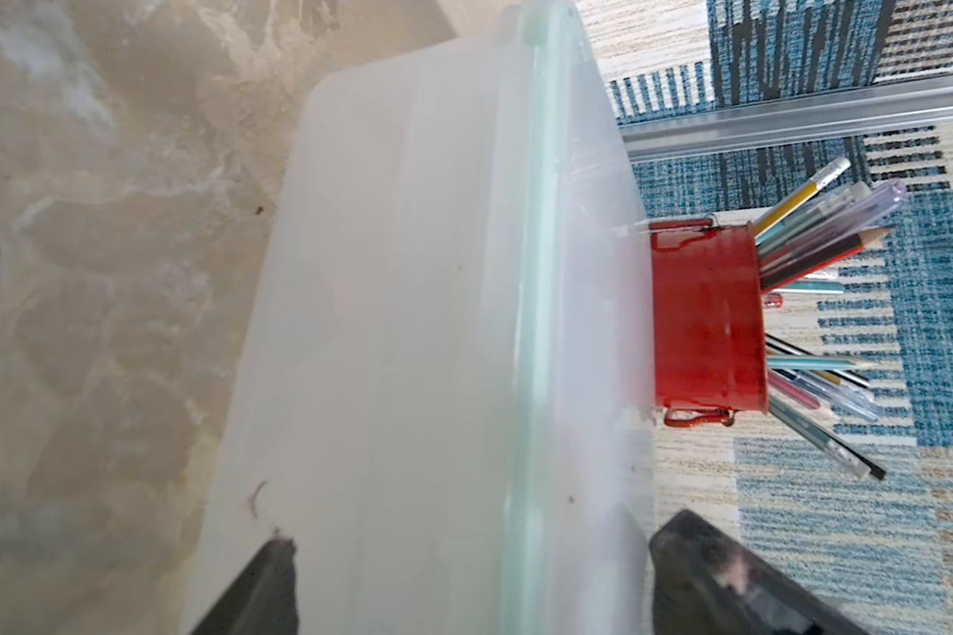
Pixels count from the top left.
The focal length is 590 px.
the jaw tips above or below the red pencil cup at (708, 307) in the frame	Below.
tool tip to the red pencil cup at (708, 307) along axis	17 centimetres.
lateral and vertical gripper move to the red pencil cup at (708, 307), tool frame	11 centimetres to the right; 7 centimetres down.
